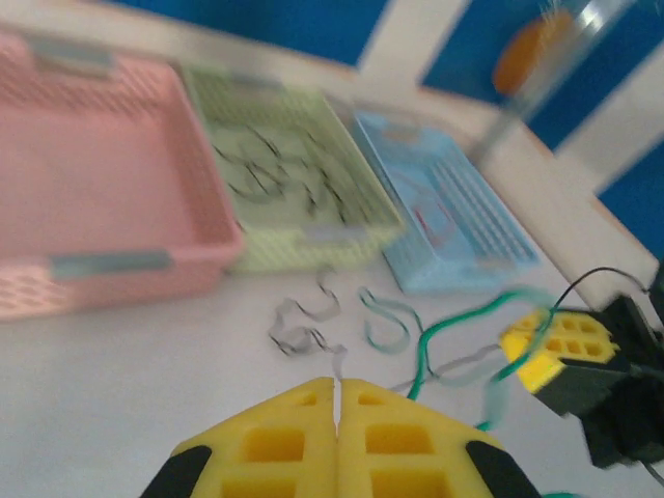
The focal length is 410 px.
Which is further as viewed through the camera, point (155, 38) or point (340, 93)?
point (340, 93)

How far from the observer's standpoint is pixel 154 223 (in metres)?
0.429

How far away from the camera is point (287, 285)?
45.7cm

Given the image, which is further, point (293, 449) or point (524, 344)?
point (524, 344)

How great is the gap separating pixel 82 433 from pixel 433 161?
649 millimetres

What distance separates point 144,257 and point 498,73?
2.332ft

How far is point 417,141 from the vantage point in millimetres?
706

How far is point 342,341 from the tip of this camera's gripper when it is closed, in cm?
35.3

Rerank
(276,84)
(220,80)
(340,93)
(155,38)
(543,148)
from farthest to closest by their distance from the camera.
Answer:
(543,148)
(340,93)
(276,84)
(220,80)
(155,38)

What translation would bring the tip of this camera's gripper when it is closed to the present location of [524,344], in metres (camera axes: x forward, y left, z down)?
(0.167, -0.122, 0.027)

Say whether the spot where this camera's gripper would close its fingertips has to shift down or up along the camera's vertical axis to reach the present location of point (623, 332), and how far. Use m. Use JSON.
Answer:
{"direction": "down", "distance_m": 0.020}

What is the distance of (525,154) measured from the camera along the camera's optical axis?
836 millimetres

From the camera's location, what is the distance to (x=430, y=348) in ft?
1.601

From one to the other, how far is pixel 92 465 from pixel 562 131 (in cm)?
86.6

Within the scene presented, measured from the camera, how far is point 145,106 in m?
0.502

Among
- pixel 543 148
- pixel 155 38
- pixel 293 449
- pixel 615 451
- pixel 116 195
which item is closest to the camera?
pixel 293 449

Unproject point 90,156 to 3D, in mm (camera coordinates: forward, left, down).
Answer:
(451, 270, -103)

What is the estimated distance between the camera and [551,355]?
250mm

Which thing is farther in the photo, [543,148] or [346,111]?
[543,148]

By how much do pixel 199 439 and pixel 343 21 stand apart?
0.598 meters

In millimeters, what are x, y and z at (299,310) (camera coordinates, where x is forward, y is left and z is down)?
(442, 36, 67)

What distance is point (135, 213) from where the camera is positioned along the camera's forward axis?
0.428 m

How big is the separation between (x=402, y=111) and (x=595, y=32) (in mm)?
365

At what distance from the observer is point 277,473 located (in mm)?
60

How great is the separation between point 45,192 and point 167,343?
200mm

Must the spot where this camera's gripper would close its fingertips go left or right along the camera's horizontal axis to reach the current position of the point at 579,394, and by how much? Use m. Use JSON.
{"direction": "right", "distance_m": 0.153}

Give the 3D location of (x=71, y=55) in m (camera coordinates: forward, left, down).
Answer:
(0.432, 0.280, -0.206)
